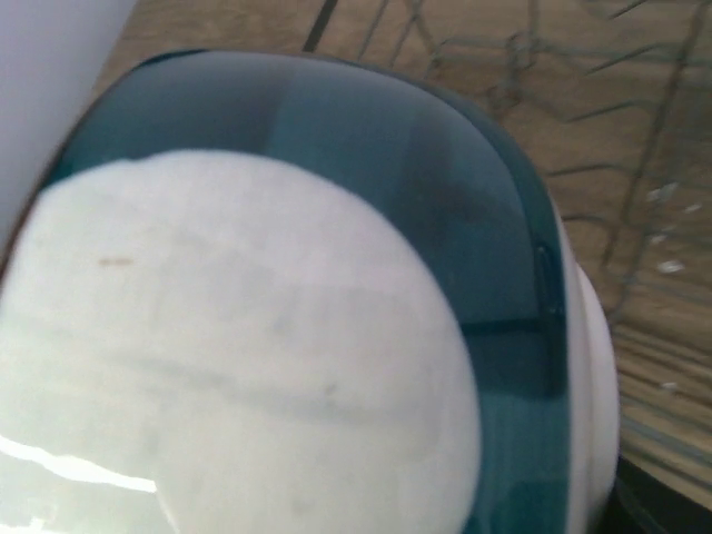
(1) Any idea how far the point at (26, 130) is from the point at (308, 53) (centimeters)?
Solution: Somewhere around 41.4 centimeters.
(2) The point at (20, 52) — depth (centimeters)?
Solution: 52.6 centimeters from the camera.
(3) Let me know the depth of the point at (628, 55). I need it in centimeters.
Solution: Its depth is about 28.0 centimeters.
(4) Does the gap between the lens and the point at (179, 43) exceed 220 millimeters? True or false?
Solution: True.
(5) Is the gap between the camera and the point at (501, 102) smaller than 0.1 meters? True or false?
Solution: False.
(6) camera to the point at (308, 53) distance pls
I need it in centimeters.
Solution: Roughly 39.8 centimeters from the viewpoint.
